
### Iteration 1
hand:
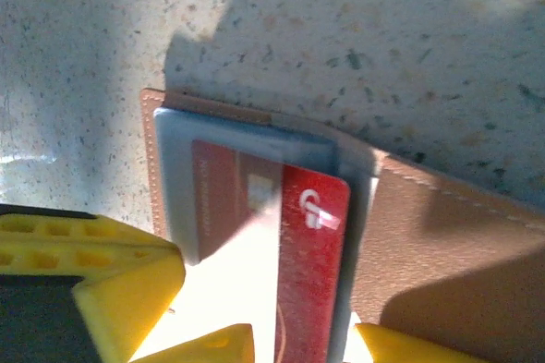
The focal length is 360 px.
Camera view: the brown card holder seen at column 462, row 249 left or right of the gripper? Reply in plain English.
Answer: From the hand's current position, the brown card holder seen at column 462, row 249 is to the right.

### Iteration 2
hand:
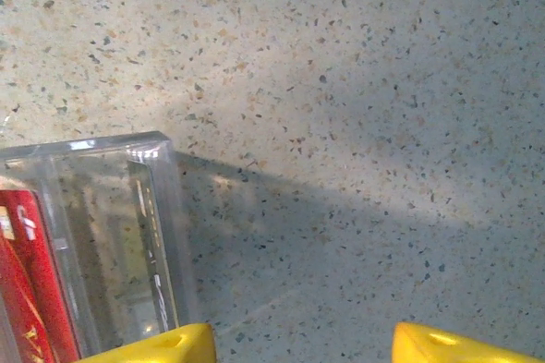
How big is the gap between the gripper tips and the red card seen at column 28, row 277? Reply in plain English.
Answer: The red card seen at column 28, row 277 lies roughly 88 mm from the fingertips.

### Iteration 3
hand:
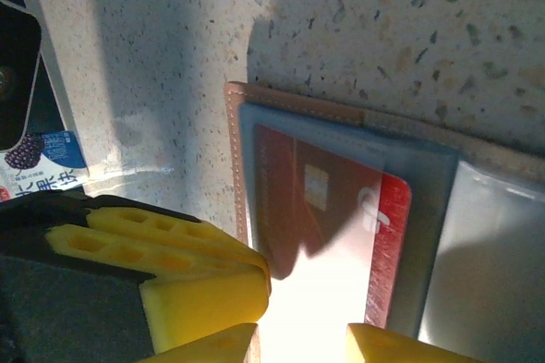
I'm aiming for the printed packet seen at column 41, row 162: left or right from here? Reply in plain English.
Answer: Measured against the claw, the printed packet seen at column 41, row 162 lies left.
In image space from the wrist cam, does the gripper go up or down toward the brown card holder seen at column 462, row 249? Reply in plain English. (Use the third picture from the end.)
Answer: In image space, the end effector points at the brown card holder seen at column 462, row 249 after moving up.
